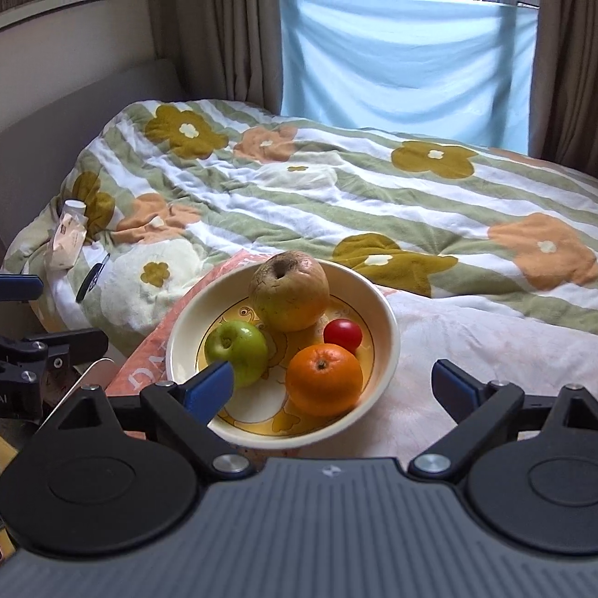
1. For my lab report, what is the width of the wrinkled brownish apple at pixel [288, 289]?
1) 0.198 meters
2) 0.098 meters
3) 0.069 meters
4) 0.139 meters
3
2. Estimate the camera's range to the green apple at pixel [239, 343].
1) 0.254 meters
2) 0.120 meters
1
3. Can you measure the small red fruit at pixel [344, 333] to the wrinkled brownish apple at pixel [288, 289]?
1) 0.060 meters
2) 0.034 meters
1
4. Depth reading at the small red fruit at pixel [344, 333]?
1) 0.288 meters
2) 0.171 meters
1
